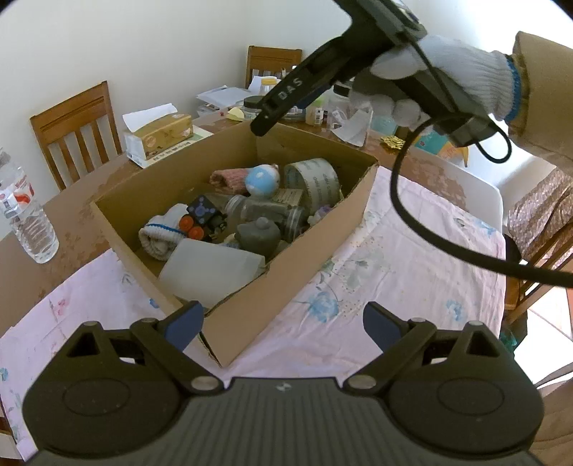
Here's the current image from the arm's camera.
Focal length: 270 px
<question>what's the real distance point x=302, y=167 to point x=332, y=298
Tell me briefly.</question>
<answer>Somewhere around 16.9 cm.</answer>
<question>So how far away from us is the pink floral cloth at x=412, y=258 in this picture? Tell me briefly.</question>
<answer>About 34.1 cm from the camera.</answer>
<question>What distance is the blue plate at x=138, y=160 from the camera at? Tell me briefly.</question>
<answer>I can't tell, because I don't see any blue plate.</answer>
